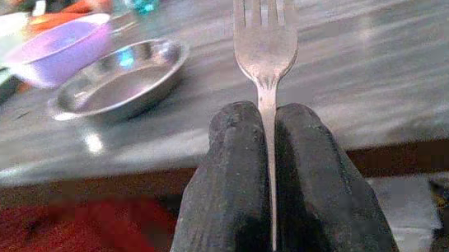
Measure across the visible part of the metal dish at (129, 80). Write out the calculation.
Real span ≈ 14.4 cm
Edges: (53, 117), (188, 53)
Span in the image = √((188 - 53)² + (117 - 53)²) = 149 px
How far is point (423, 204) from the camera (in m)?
0.651
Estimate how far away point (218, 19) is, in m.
0.499
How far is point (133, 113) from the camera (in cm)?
32.3
